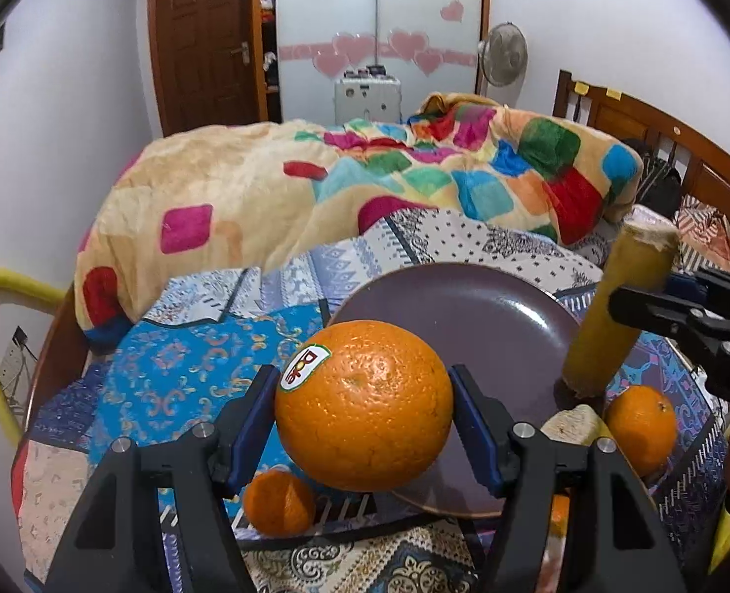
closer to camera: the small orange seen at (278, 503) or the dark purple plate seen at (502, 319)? the small orange
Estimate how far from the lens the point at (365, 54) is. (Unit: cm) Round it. about 144 cm
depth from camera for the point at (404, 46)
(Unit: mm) about 1434 mm
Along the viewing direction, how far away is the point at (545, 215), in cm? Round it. about 48 cm
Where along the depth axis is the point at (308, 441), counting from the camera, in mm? about 83 mm
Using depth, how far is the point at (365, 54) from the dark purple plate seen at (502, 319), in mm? about 1955 mm
